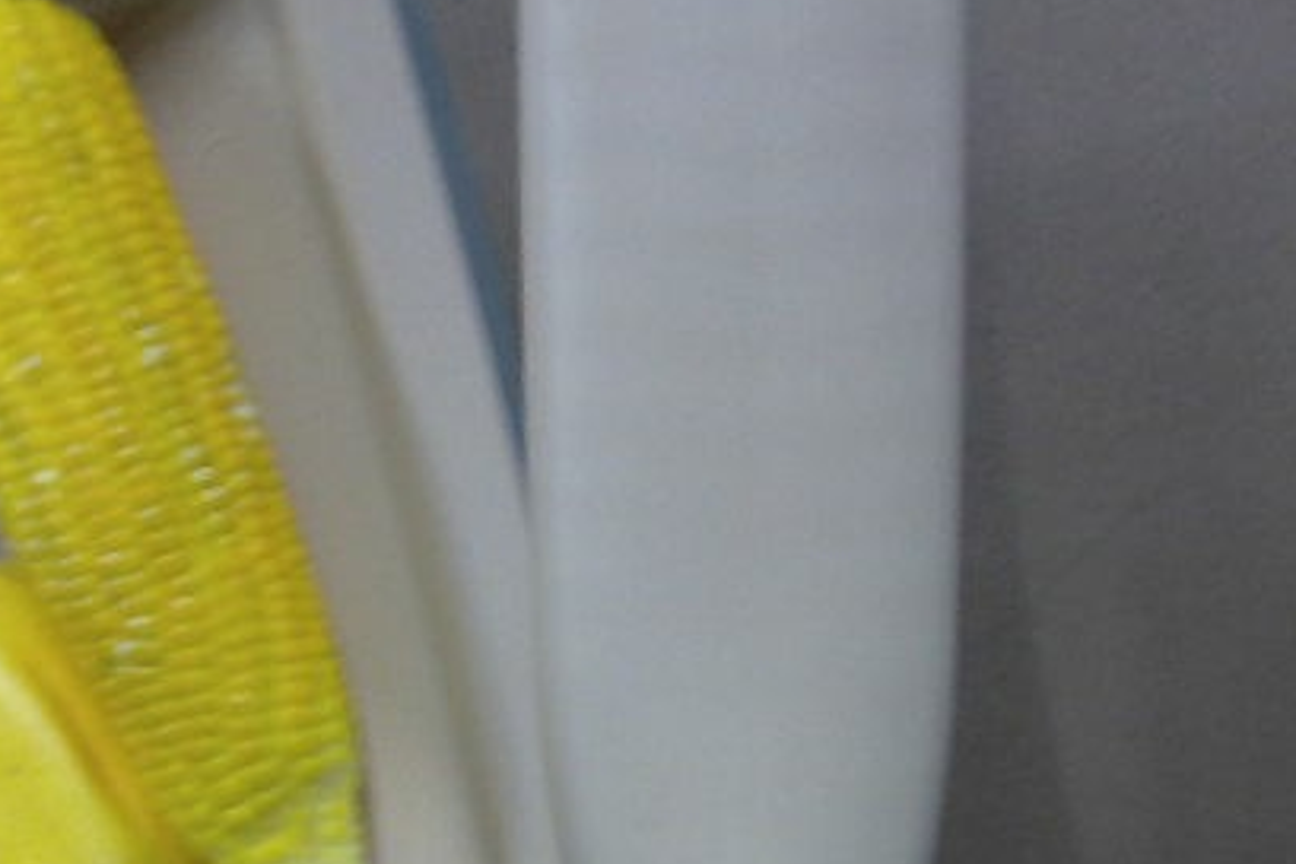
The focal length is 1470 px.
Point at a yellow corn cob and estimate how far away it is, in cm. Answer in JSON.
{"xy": [4, 166], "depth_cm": 25.9}
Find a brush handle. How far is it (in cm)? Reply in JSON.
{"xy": [738, 14], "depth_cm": 11.5}
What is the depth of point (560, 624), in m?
0.12
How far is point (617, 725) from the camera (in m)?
0.12
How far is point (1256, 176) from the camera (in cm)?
30.7
